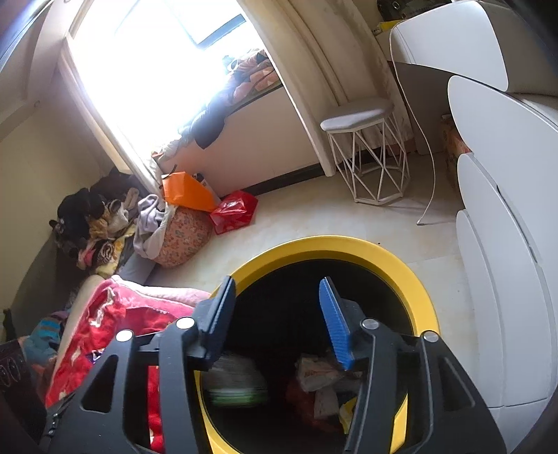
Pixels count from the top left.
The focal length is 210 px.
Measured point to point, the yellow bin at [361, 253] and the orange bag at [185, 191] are 4.9 feet apart.
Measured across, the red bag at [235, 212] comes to 1.2 feet.
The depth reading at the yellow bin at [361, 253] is 0.7 feet.
